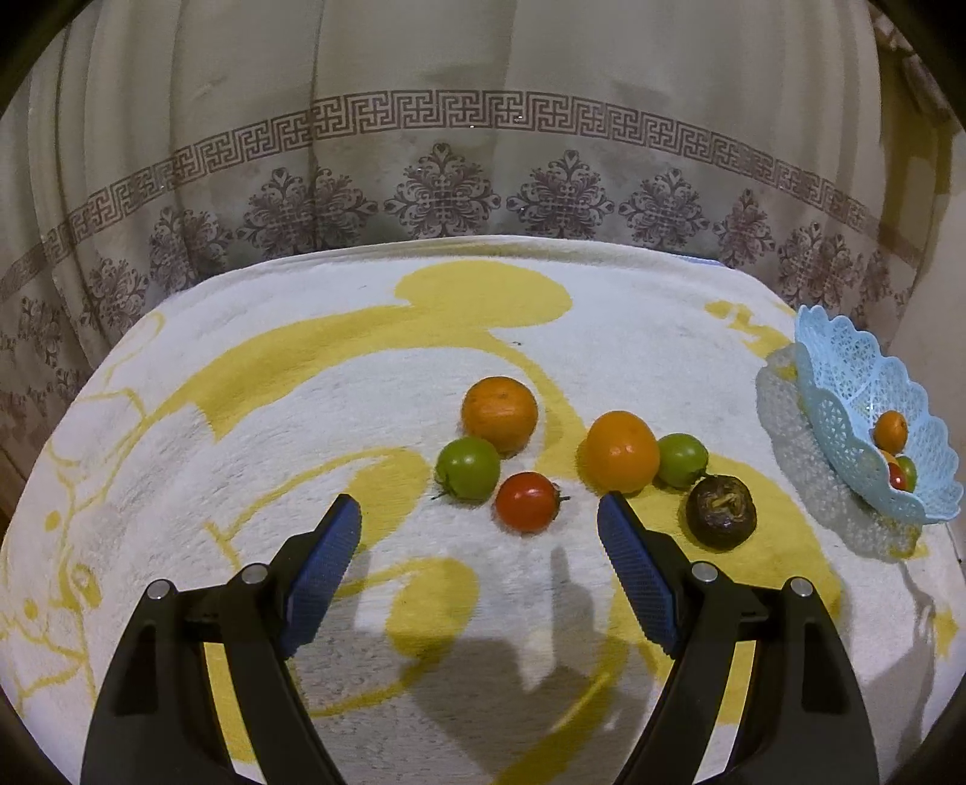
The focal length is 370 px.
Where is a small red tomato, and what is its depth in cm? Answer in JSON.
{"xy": [527, 500], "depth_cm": 15.1}
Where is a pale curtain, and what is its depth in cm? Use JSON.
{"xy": [483, 121], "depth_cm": 33.9}
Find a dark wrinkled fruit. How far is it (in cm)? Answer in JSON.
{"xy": [721, 510], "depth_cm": 14.0}
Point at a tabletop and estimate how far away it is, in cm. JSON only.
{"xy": [604, 314], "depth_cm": 29.0}
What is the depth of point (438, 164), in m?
0.375
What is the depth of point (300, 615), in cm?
6.7
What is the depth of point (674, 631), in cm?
6.0
